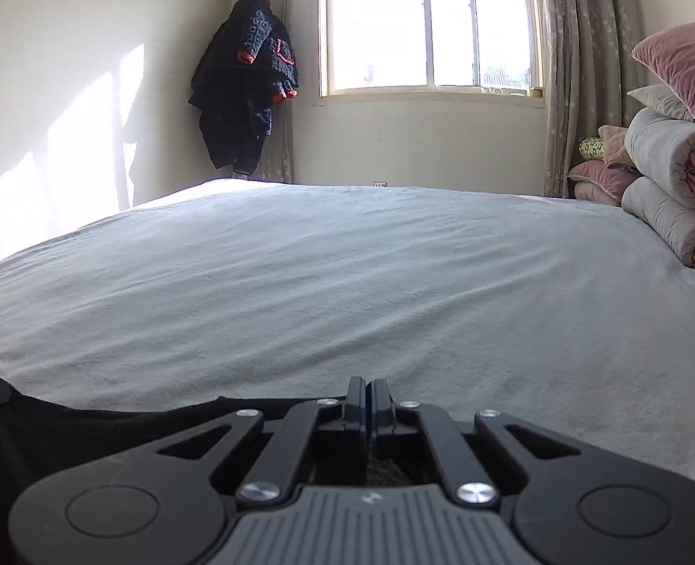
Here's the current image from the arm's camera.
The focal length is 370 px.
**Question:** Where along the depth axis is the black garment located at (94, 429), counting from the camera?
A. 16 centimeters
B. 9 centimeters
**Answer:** A

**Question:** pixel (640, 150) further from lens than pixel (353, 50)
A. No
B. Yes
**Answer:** A

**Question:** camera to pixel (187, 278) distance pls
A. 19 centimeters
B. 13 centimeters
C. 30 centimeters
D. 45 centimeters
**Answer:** D

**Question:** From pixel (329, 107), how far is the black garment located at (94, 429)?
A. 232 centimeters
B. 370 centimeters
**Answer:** A

